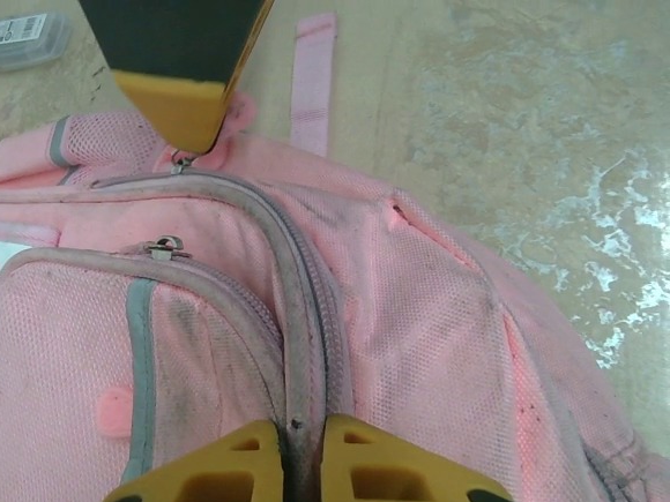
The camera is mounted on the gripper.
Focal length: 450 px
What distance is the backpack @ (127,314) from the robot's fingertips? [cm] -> About 7.1 cm.
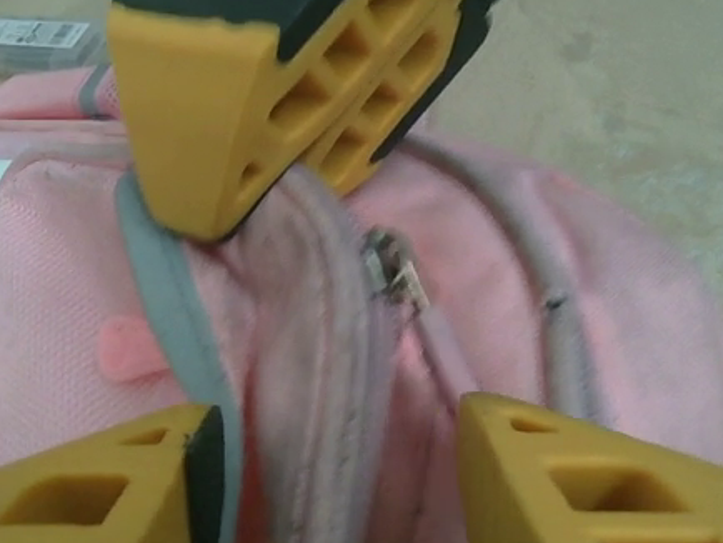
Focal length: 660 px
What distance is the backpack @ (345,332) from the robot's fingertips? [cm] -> About 1.6 cm.
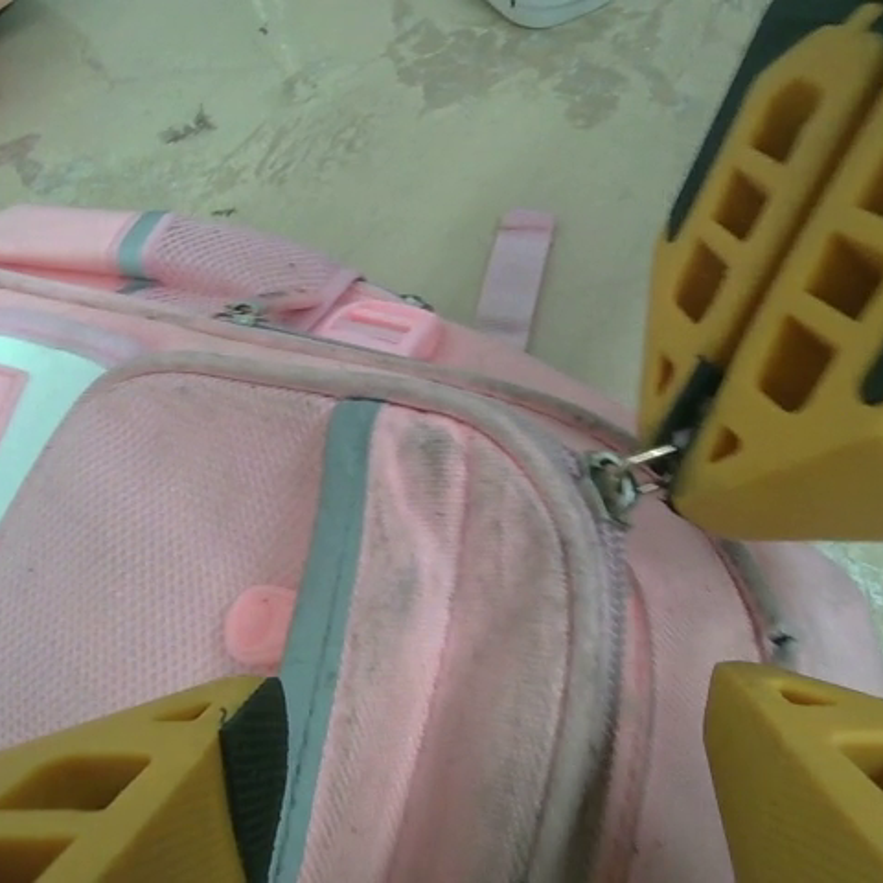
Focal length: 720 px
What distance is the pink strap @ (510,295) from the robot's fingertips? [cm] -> About 26.5 cm.
